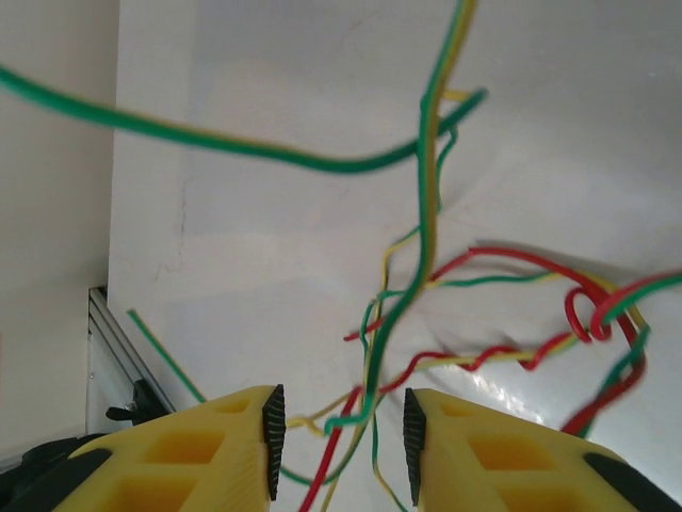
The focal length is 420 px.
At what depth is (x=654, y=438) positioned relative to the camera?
14.1 centimetres

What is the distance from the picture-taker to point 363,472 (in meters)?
0.242

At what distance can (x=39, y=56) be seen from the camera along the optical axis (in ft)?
1.580

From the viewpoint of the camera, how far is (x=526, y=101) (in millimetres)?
161

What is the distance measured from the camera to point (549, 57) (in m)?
0.154

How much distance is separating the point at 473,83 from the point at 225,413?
16.2 cm

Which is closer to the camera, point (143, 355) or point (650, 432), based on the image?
point (650, 432)

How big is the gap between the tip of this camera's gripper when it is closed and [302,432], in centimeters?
20.8

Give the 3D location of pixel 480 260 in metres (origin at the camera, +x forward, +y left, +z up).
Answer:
(0.181, -0.061, -0.002)

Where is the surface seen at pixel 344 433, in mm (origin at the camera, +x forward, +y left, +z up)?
(252, -3, -107)

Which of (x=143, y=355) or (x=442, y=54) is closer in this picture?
(x=442, y=54)

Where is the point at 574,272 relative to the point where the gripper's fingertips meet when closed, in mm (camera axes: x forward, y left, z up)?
(56, -84, 28)

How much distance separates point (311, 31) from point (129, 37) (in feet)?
0.978

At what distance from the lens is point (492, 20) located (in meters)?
0.167

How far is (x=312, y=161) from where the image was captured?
24.7 cm

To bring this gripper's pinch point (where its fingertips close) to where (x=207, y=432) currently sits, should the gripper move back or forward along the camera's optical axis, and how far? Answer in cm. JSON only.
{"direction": "back", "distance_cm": 2.2}

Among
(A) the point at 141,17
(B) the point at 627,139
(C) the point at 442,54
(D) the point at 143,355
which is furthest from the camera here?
(D) the point at 143,355

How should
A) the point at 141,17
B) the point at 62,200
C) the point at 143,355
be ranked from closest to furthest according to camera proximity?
the point at 141,17, the point at 143,355, the point at 62,200

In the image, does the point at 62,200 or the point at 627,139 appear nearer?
the point at 627,139

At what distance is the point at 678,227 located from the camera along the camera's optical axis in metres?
0.132

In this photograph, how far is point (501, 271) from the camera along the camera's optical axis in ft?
0.572

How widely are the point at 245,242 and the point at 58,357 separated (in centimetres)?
51.0

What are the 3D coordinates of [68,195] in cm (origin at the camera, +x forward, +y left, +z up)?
(55.7, 36.3, 8.1)

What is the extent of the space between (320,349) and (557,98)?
184 millimetres

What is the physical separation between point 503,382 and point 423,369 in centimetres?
4.1

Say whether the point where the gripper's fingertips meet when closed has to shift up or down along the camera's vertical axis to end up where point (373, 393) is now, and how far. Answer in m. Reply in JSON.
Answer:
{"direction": "down", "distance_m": 0.042}

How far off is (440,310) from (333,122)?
0.394ft
